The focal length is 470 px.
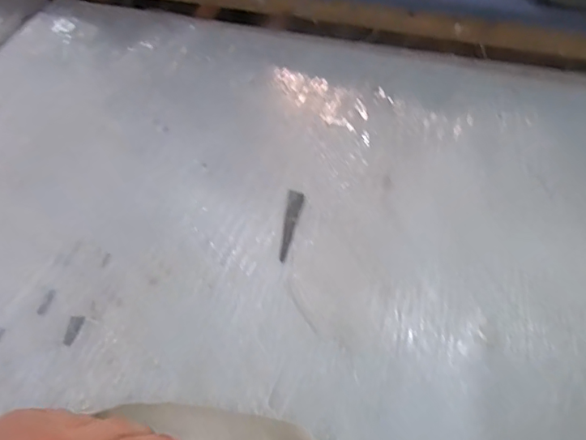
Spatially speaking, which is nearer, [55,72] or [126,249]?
[126,249]

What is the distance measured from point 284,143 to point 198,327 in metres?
0.422

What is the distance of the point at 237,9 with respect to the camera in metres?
1.286

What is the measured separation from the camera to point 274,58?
1185 mm

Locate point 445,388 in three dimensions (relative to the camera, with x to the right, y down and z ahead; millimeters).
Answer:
(230, 254, 714)

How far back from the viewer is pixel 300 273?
84.2cm

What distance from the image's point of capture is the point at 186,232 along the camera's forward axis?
35.33 inches

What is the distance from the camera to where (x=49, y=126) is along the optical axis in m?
1.104

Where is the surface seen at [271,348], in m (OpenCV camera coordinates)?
(-0.034, 0.208, 0.764)

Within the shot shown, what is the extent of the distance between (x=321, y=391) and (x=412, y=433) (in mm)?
143

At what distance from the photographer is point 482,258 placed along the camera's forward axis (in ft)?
2.785

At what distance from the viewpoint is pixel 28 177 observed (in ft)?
3.343

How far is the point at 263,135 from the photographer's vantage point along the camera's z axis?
40.61 inches

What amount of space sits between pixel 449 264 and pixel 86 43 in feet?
3.534

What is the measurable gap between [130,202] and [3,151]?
36.7 centimetres

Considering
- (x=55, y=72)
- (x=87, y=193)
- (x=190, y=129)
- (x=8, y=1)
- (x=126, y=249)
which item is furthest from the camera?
(x=8, y=1)

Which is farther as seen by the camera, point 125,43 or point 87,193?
point 125,43

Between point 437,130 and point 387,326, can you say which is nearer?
point 387,326

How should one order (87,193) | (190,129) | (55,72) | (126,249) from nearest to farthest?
(126,249) < (87,193) < (190,129) < (55,72)

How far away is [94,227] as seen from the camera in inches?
36.37

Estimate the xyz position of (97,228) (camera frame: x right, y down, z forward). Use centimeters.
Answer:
(-38.1, 1.6, 92.2)

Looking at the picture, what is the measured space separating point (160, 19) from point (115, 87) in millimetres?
275

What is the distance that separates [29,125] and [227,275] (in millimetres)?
651
